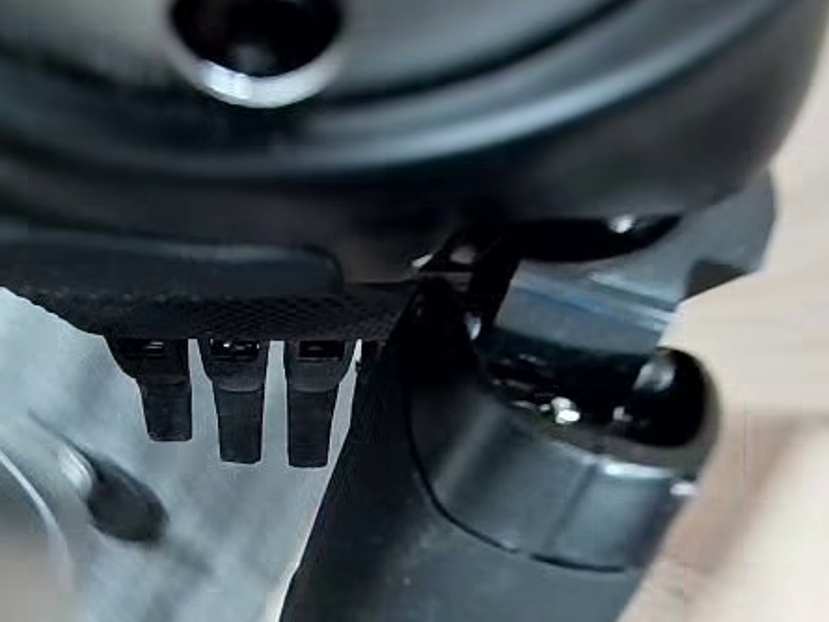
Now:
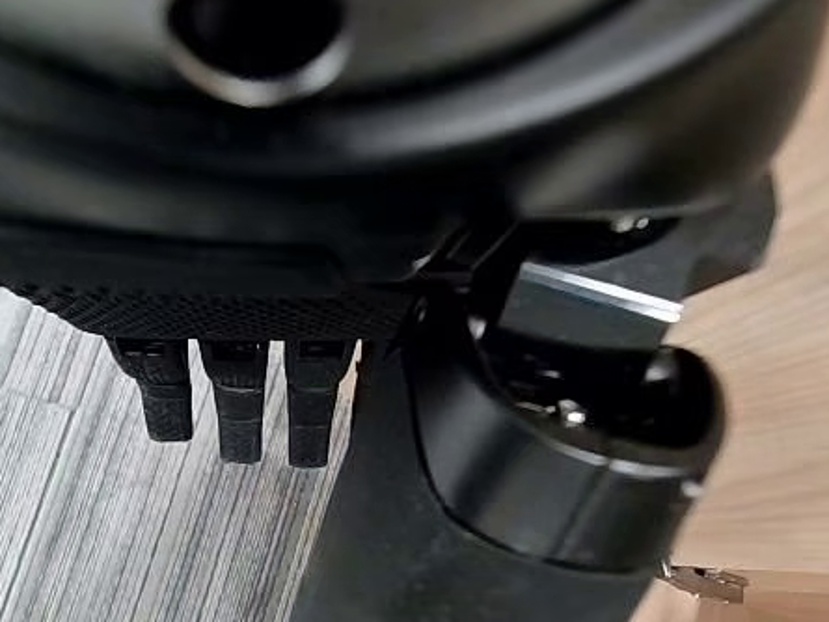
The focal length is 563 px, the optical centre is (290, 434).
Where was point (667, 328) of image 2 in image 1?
on the gripper
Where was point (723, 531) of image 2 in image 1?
hidden
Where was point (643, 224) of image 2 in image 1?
on the gripper
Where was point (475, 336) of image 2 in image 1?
on the gripper
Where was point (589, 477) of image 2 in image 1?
on the gripper
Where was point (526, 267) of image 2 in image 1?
on the gripper
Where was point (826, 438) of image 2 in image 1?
hidden
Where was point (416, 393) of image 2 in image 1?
on the gripper
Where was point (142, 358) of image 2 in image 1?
on the gripper
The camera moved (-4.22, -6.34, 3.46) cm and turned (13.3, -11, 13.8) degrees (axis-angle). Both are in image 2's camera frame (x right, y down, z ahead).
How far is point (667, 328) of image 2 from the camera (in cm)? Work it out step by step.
In image 1: it moves with the camera, so can't triangulate
Depth by eye ≈ 5.4 cm
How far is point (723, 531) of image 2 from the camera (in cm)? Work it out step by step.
In image 1: hidden, so can't triangulate
Depth by eye ≈ 33.8 cm
